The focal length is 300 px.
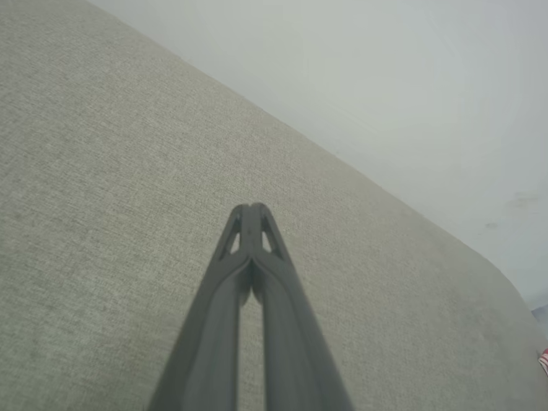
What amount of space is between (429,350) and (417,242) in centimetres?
17.2

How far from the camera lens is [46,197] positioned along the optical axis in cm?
17.2

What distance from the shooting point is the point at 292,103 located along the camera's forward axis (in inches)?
24.18

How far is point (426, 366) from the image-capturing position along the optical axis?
0.281 meters

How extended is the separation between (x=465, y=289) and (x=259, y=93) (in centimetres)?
48.4

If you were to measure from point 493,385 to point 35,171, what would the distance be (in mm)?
456

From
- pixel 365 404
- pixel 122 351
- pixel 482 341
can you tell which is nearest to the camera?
pixel 122 351

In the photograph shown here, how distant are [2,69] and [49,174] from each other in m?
0.106

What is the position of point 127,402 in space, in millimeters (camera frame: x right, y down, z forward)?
(-70, 95, 145)

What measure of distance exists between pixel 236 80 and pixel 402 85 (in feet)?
1.053

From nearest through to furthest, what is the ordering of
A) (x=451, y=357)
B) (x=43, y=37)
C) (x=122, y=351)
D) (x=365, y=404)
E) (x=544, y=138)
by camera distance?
(x=122, y=351) < (x=365, y=404) < (x=43, y=37) < (x=451, y=357) < (x=544, y=138)

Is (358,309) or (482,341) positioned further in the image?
(482,341)

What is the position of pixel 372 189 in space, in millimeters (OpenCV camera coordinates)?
(146, -25, 463)

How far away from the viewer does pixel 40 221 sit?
6.40 inches

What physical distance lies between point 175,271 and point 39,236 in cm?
7.7

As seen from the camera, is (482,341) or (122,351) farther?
(482,341)

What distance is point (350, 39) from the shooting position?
53.1cm

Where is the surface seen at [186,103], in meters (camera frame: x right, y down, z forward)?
(-0.095, -0.111, 0.320)

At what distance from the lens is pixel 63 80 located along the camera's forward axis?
23.5 cm

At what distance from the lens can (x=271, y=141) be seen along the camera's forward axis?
375 mm

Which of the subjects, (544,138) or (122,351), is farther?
(544,138)

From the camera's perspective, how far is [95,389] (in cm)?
14.0

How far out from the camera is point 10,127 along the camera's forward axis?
184 mm
